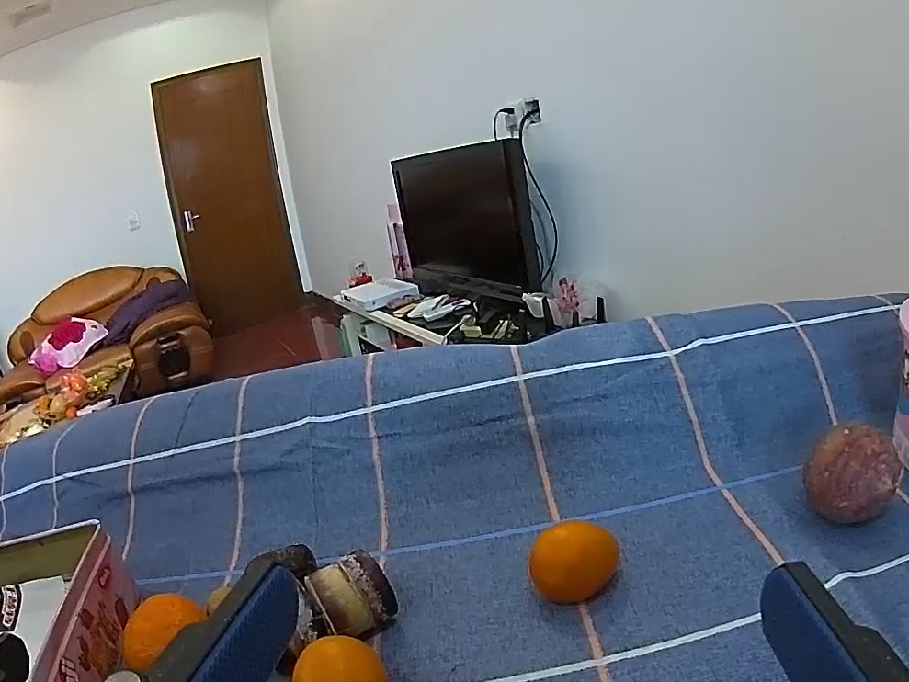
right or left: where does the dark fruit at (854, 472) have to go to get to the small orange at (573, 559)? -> left
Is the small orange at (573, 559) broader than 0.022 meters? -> yes
